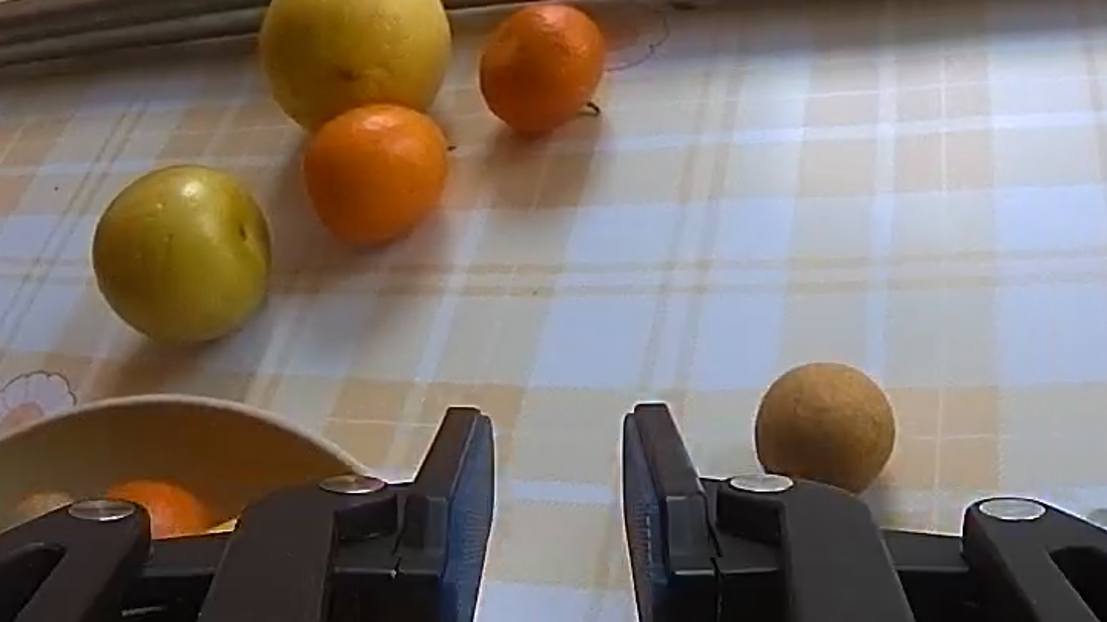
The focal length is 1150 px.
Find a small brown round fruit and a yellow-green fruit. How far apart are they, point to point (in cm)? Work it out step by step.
Small brown round fruit: at (822, 427), depth ≈ 20.9 cm
Yellow-green fruit: at (181, 254), depth ≈ 27.7 cm
Gap in the image plane ≈ 14.6 cm
Depth gap = 27.7 - 20.9 = 6.8 cm
Straight-line distance = sqrt(gap in the image plane^2 + depth gap^2) = sqrt(14.6^2 + 6.8^2) = 16.1 cm
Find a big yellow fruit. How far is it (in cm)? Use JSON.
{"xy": [353, 36], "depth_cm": 30.5}
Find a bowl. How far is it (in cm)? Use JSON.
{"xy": [120, 435], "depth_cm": 25.3}
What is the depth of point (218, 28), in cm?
39.6
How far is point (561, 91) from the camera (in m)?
0.305
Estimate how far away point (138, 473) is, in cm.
25.3
